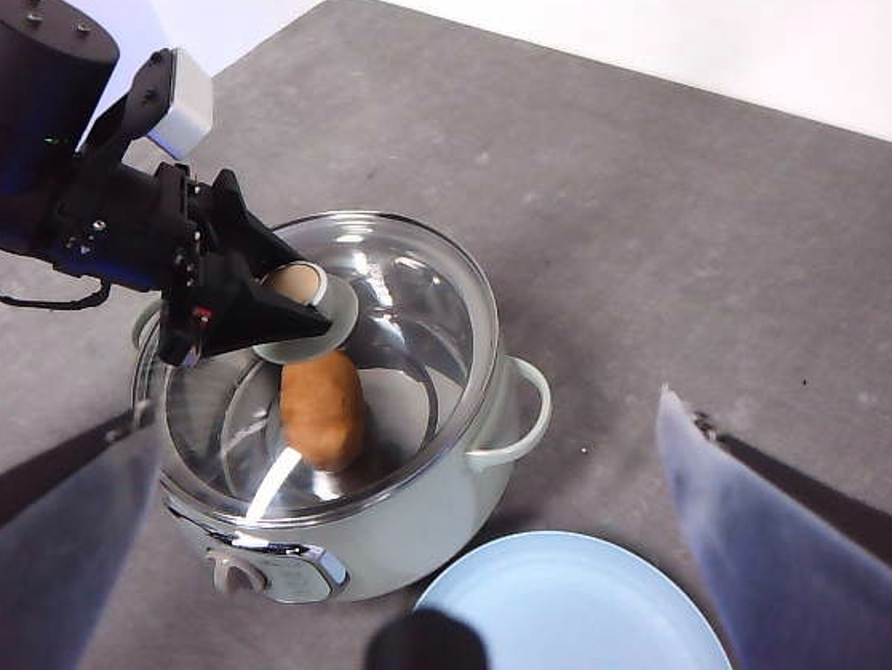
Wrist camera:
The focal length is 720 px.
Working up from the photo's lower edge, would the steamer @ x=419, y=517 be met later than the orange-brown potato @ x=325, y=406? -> no
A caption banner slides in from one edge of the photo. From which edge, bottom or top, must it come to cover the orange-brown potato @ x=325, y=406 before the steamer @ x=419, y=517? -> top
